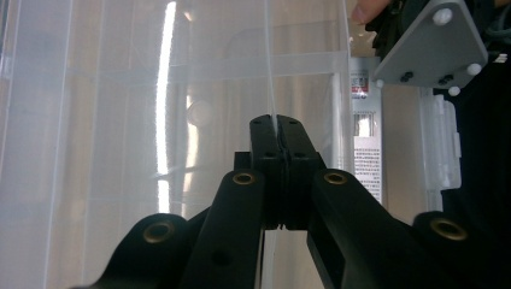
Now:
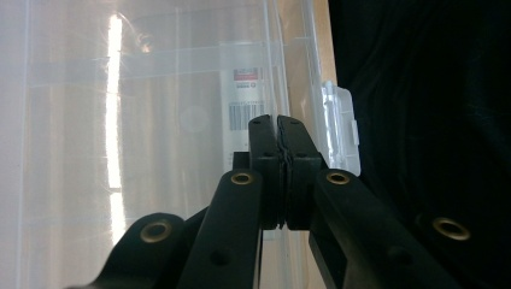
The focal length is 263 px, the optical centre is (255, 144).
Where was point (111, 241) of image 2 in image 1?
hidden
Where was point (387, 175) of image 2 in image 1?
[480, 189]
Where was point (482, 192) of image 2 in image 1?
out of view
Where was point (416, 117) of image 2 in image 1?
out of view
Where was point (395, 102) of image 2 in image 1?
[497, 114]
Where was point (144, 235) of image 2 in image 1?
on the gripper
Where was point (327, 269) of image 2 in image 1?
on the gripper
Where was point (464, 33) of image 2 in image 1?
out of view
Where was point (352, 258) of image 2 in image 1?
on the gripper
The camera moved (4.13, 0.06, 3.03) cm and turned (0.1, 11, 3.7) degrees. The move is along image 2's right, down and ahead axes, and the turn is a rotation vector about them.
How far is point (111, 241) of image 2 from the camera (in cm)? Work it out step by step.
Same point in image 1: hidden, so can't triangulate
Estimated depth ~ 21.2 cm
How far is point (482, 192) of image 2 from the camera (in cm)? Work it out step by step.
Same point in image 1: out of view, so can't triangulate
Estimated depth ~ 21.9 cm
